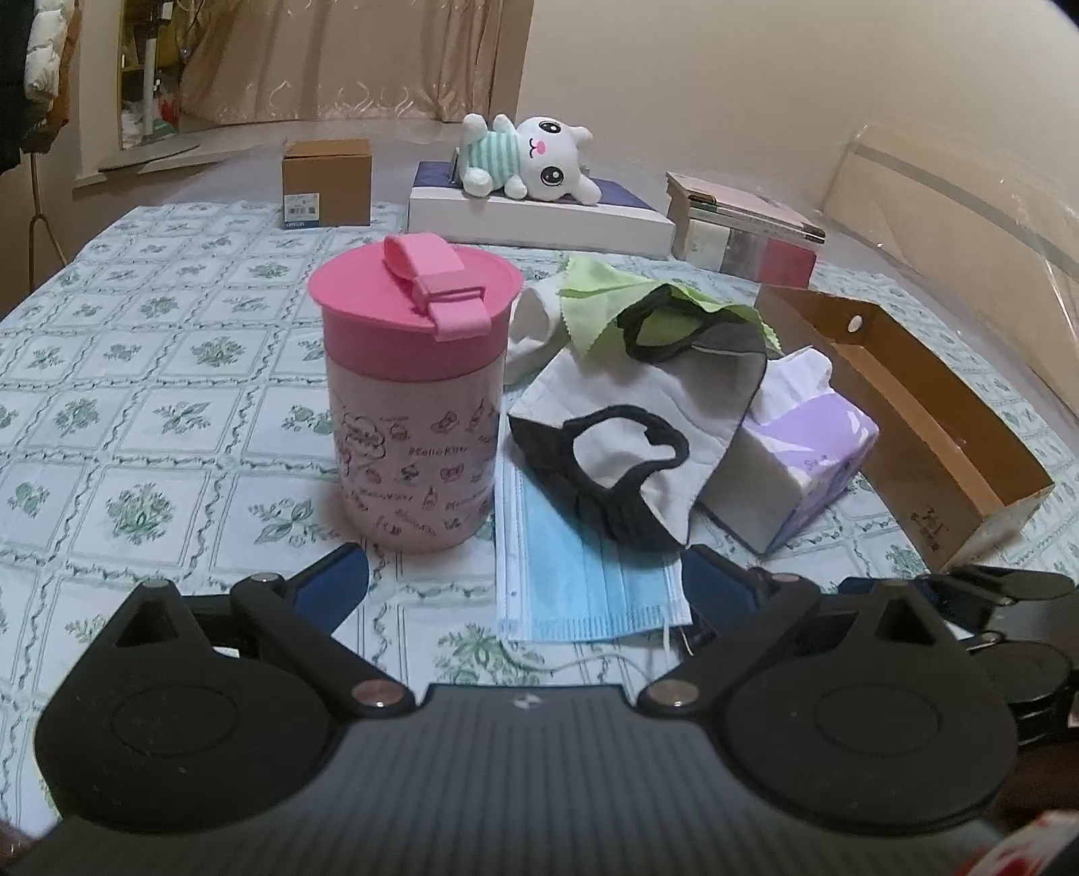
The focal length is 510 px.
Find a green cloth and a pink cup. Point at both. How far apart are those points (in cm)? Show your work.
Green cloth: at (597, 290), depth ≈ 29.9 cm
Pink cup: at (413, 308), depth ≈ 17.7 cm
Offset across the image ≈ 9.4 cm
Depth offset = 29.9 − 17.7 = 12.2 cm
Straight-line distance = √(offset across the image² + depth offset²) = √(9.4² + 12.2²) = 15.4 cm
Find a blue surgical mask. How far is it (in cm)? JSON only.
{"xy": [567, 582], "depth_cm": 24.1}
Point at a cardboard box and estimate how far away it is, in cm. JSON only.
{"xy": [324, 174], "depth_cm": 55.7}
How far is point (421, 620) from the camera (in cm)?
22.0
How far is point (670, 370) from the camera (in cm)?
26.7
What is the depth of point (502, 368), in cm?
22.2
